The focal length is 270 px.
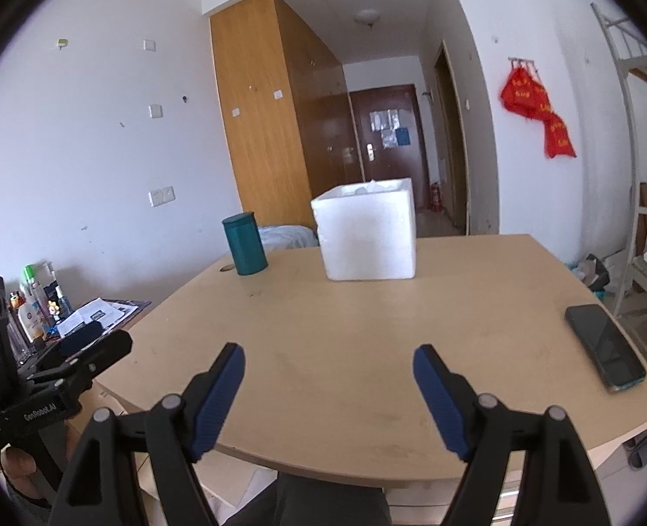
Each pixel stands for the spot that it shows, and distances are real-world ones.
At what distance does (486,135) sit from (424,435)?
1.857m

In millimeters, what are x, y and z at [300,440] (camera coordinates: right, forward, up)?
(-22, 215, -169)

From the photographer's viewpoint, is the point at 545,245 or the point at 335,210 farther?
the point at 545,245

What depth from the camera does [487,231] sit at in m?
1.742

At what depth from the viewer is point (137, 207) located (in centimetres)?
112.7

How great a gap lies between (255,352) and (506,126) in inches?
69.38

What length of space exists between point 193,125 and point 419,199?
3.477m

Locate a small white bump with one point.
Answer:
(367, 189)

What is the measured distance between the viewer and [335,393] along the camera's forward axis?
0.871 feet

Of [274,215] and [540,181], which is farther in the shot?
[274,215]

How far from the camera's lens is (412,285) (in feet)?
1.487

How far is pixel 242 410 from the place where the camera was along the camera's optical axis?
0.260 m

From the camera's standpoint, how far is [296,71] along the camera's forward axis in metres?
1.679

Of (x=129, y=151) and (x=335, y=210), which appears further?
(x=129, y=151)

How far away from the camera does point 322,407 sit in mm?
250

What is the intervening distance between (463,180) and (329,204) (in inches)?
111.89

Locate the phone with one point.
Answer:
(605,347)

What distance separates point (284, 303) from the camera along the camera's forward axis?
1.573ft

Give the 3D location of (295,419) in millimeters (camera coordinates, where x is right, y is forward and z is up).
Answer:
(-30, 240, -160)
